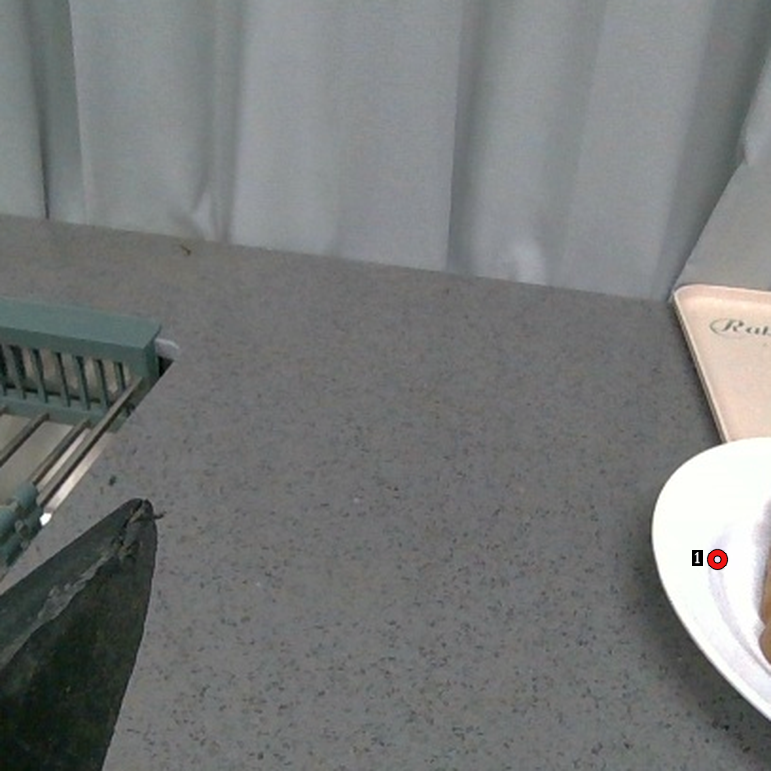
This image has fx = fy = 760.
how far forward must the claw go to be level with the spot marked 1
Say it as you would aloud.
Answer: two hundred eighteen millimetres
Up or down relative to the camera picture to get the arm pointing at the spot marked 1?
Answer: down
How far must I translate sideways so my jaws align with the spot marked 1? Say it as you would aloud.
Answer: one hundred sixty millimetres to the right
